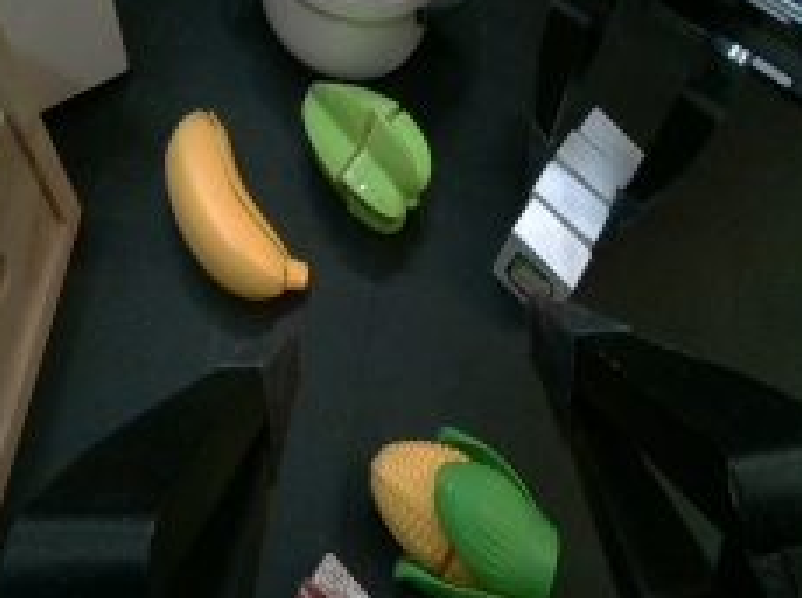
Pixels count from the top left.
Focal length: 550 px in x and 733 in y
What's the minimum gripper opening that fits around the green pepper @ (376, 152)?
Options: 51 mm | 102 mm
51 mm

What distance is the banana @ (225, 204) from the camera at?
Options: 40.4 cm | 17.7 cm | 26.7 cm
26.7 cm

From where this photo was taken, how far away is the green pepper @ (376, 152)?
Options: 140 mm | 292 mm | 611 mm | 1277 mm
292 mm

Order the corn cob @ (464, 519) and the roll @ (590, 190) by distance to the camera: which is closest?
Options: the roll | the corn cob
the corn cob

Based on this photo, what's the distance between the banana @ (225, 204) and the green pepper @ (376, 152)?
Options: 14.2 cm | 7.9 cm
7.9 cm

